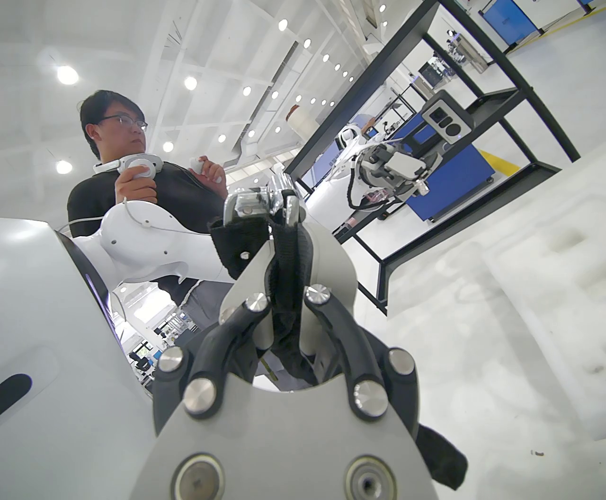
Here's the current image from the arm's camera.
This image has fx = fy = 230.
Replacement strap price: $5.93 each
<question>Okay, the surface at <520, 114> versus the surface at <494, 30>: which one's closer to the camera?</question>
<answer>The surface at <520, 114></answer>
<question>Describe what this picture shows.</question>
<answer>A robot gripper fills the foreground of a bright, white industrial space, with a person in glasses and dark clothing holding a white controller on the left and a black-framed rack and another robot arm on the right.</answer>
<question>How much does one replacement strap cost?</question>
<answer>$5.93</answer>
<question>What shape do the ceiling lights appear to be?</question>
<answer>Round</answer>
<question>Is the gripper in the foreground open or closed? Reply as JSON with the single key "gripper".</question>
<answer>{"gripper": "closed"}</answer>
